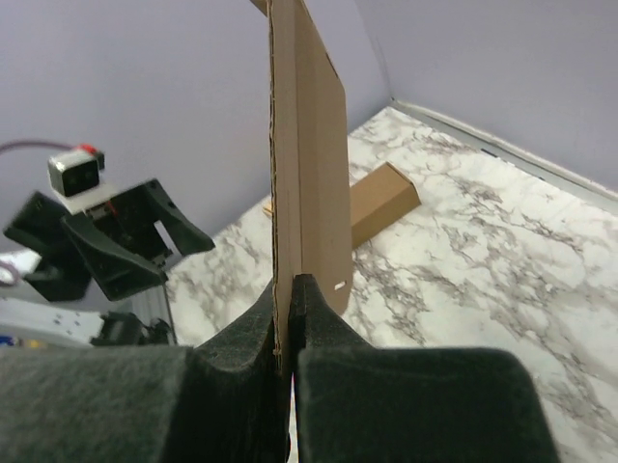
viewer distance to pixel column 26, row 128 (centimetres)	70.1
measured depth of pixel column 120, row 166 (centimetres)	80.7
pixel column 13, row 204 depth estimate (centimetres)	74.9
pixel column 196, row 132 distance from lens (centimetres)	83.5
